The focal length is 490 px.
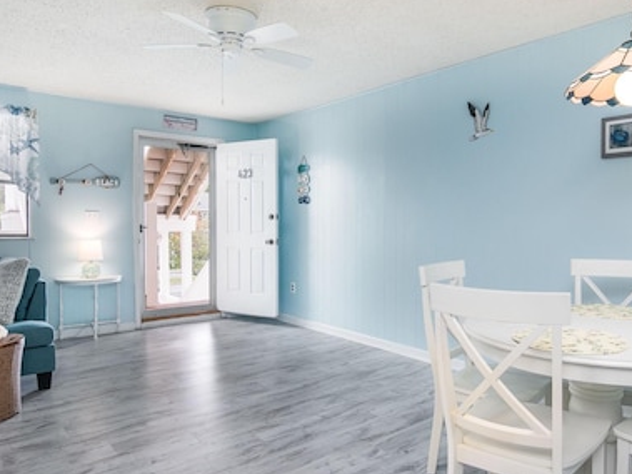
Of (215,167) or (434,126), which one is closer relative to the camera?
(434,126)

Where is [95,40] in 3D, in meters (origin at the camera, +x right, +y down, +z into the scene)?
(-1.47, -1.33, 3.64)

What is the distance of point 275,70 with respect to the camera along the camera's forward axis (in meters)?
4.14

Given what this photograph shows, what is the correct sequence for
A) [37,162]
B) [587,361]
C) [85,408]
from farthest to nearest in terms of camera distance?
[37,162]
[85,408]
[587,361]

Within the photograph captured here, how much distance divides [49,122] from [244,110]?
1.88m

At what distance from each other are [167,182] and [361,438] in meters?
6.00

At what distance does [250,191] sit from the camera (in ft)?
19.4

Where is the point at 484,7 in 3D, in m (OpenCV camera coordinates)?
(0.98, -1.33, 2.77)

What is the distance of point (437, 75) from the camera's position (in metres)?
3.98

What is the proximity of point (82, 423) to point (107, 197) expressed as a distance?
3.03 meters

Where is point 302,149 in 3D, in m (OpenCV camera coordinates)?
(-0.12, -0.97, 5.60)

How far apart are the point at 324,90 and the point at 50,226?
3013 mm

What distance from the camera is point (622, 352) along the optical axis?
1.49m

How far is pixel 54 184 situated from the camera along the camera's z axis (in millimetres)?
5276

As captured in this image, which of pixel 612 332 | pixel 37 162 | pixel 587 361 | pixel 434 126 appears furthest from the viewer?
pixel 37 162

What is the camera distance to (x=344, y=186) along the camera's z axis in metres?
4.99

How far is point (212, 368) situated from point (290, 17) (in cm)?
270

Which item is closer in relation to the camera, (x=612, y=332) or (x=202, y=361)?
(x=612, y=332)

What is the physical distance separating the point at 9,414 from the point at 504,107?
3.75 metres

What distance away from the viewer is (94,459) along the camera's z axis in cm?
257

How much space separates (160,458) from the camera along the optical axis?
2543 millimetres

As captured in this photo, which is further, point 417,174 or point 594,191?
point 417,174

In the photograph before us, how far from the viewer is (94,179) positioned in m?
5.46
